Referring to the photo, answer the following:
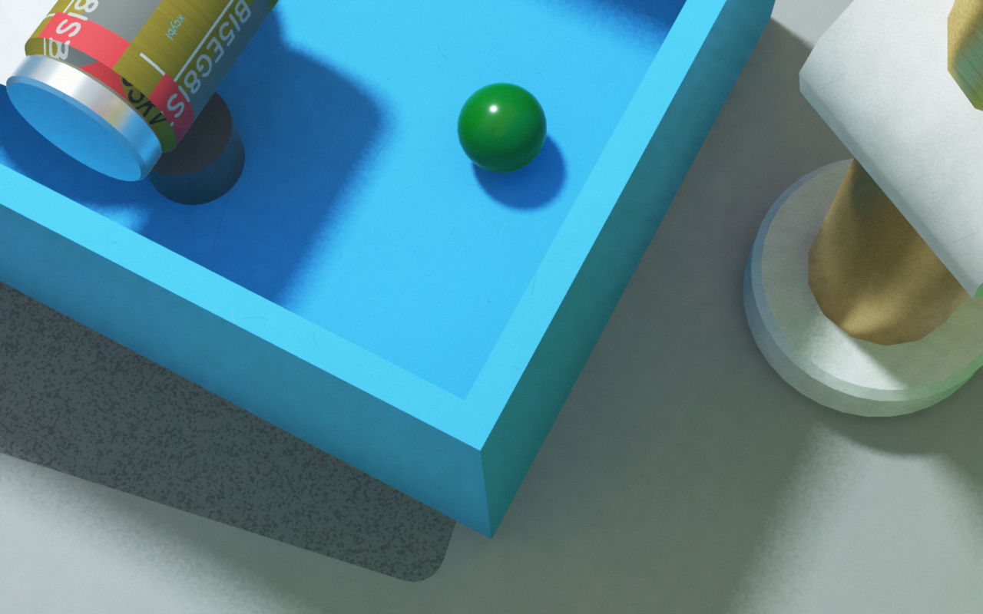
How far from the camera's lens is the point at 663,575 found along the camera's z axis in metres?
0.675

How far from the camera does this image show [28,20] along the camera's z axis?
720 mm

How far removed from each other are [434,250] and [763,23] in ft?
0.652

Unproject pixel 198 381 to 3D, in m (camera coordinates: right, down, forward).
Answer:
(-0.135, 0.034, 0.697)

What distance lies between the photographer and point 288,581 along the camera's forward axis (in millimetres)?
678

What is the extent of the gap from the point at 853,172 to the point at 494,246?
0.196 meters

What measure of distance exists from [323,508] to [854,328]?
0.250 m

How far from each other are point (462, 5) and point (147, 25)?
199 millimetres

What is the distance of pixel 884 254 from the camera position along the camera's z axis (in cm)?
58.8

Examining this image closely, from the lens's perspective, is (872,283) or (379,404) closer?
(379,404)

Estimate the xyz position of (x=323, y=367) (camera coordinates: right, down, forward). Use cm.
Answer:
(-5.9, 2.1, 53.2)

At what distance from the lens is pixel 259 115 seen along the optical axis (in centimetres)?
75.0

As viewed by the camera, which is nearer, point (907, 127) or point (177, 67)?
point (907, 127)

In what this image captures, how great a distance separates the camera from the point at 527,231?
0.727 m

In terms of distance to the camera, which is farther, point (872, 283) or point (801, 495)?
point (801, 495)

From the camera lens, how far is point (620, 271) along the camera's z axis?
2.189 ft

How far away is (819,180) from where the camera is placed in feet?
2.287

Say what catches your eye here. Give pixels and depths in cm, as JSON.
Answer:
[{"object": "jar", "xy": [128, 74], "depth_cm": 61.3}]
